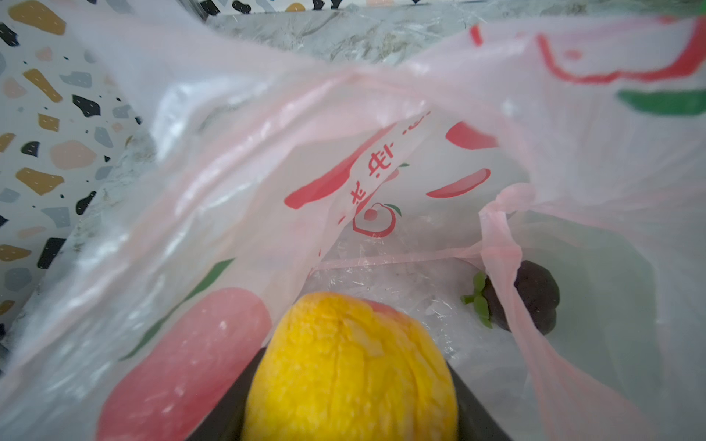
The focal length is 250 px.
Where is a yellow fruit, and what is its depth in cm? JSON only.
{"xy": [350, 366], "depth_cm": 5.9}
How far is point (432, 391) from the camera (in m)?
0.06
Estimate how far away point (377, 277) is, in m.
0.28
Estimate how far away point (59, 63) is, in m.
0.44
